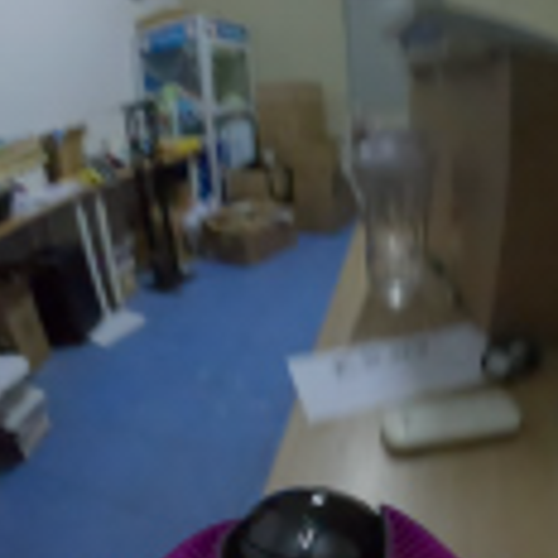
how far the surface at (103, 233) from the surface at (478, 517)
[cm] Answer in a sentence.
The vector from the surface at (103, 233) to the surface at (478, 517) has a length of 229.5 cm.

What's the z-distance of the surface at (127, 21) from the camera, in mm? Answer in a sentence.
From where the picture was taken, the surface at (127, 21) is about 2837 mm away.

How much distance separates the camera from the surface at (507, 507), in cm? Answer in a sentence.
Seen from the camera, the surface at (507, 507) lies at a depth of 23.1 cm.

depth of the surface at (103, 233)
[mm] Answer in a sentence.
In camera coordinates, the surface at (103, 233) has a depth of 2192 mm.

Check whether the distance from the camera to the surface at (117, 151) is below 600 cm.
yes

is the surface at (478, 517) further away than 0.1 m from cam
yes

